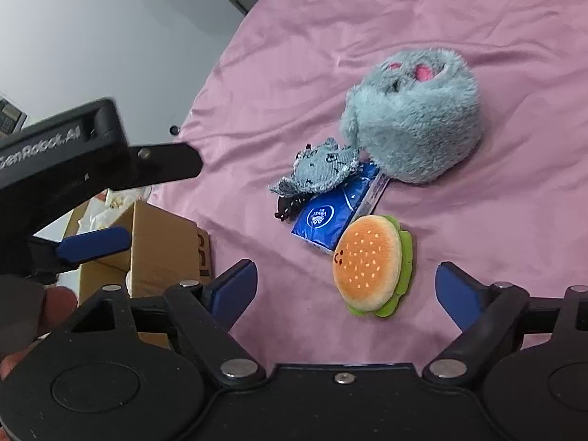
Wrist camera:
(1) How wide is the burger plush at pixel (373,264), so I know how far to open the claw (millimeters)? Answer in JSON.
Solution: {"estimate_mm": 50}
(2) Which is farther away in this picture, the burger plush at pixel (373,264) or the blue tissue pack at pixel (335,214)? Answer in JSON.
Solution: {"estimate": "blue tissue pack"}
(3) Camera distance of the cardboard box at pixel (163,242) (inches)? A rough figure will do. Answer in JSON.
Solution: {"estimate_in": 11}
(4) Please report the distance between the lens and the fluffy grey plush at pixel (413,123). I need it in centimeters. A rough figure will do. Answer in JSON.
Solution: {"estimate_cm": 20}
